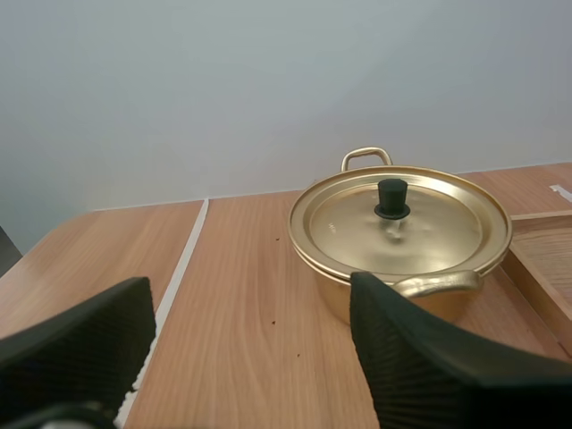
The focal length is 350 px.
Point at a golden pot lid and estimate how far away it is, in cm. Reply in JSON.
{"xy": [352, 223], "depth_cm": 28.0}
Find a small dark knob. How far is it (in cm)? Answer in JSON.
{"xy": [391, 207], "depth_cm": 27.1}
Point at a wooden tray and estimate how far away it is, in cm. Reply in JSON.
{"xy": [537, 264], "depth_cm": 30.5}
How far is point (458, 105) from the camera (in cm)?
43.4
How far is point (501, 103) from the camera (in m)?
0.433
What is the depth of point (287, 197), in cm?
48.6
